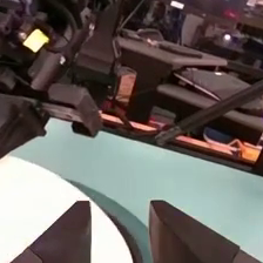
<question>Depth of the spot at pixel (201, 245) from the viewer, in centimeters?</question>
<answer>7.8</answer>
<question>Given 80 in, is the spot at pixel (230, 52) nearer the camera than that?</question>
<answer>no</answer>
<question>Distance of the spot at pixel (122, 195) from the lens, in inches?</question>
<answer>20.2</answer>
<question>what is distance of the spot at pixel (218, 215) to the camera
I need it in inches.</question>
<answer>21.7</answer>
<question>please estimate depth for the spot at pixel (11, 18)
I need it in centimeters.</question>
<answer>30.9</answer>
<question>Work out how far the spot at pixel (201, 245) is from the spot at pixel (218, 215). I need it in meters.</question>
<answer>0.495</answer>
